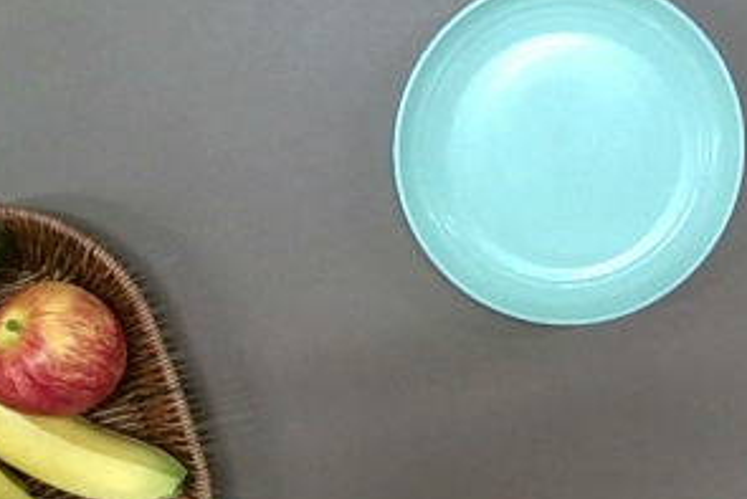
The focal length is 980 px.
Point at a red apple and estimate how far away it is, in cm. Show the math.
Pixel: (49, 358)
Endpoints: (50, 282), (50, 414)
Size in pixels = 414 - 282 = 132 px
Physical size ≈ 7.2 cm
Distance = focal length · physical size / size in pixels = 980 · 7.2 / 132 = 53.5 cm
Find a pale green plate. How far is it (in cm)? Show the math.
Pixel: (571, 117)
Endpoints: (396, 148), (743, 148)
Size in pixels = 743 - 396 = 347 px
Physical size ≈ 19.5 cm
Distance = focal length · physical size / size in pixels = 980 · 19.5 / 347 = 55.1 cm
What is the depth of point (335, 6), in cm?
56.3
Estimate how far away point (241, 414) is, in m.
0.598
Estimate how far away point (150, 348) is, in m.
0.565
